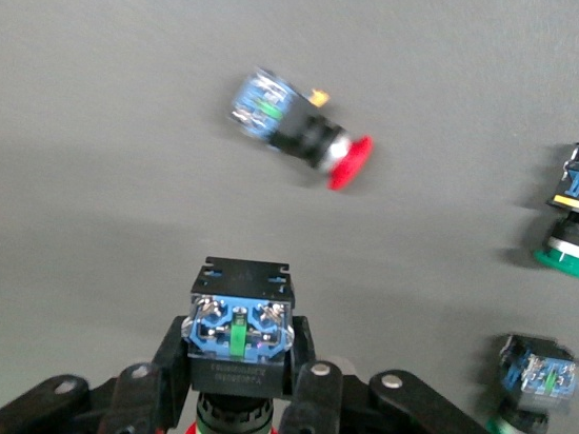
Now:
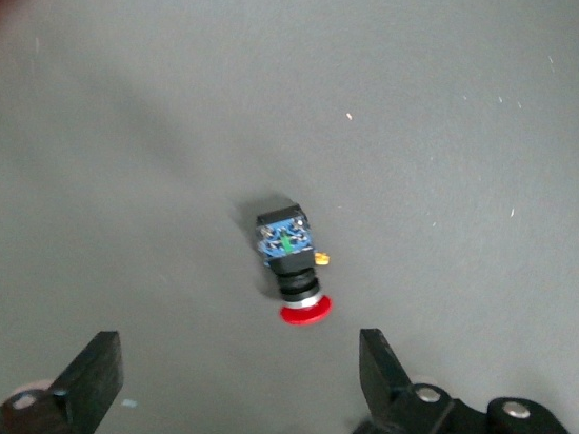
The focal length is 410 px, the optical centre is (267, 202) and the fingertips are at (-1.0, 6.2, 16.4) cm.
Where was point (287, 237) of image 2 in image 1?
[265, 102]
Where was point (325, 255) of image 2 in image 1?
[318, 92]
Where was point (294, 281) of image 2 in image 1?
[305, 140]
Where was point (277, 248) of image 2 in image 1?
[266, 122]
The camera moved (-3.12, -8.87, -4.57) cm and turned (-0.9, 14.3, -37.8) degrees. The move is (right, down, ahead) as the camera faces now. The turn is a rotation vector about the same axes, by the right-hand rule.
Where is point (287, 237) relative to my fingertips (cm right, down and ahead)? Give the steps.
Same point in image 1: (265, 102)
Lens distortion: small
With the camera's turn undone = (265, 102) rotated by (0.9, -14.3, 37.8) degrees = (234, 82)
Shift in y = 82 − 237 = -155 px
Pixels from centre = 82 − 202 = -120 px
Depth = (focal length × move down − pixels from centre × move ahead) ÷ shift = (410 × (-8.87) − (-120) × (-4.57)) ÷ (-155) = (-3636.7 − 548.4) ÷ (-155) = -4185.1 ÷ (-155) = 27.0 cm
Right of the camera = (x − centre x) × depth ÷ focal length = (287 − 267) × 27.0 ÷ 410 = 1.3 cm
Down from the camera = (y − centre y) × depth ÷ focal length = (237 − 202) × 27.0 ÷ 410 = 2.3 cm
From the fingertips = (right, down, depth) − fingertips = (1.3, 2.3, 27.0) − (-1.0, 6.2, 16.4) = (2.3, -3.9, 10.6) cm
Would the fingertips close on that exact spot? no
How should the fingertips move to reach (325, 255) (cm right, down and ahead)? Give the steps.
Same point in image 1: (318, 92)
Lens distortion: small
With the camera's turn undone = (318, 92) rotated by (0.9, -14.3, 37.8) degrees = (281, 109)
Shift in y = 109 − 255 = -146 px
Pixels from centre = 109 − 202 = -93 px
Depth = (focal length × move down − pixels from centre × move ahead) ÷ shift = (410 × (-8.87) − (-93) × (-4.57)) ÷ (-146) = (-3636.7 − 425.01) ÷ (-146) = -4061.71 ÷ (-146) = 27.8 cm
Right of the camera = (x − centre x) × depth ÷ focal length = (325 − 267) × 27.8 ÷ 410 = 3.9 cm
Down from the camera = (y − centre y) × depth ÷ focal length = (255 − 202) × 27.8 ÷ 410 = 3.6 cm
From the fingertips = (right, down, depth) − fingertips = (3.9, 3.6, 27.8) − (-1.0, 6.2, 16.4) = (4.9, -2.6, 11.4) cm
Would the fingertips close on that exact spot? no
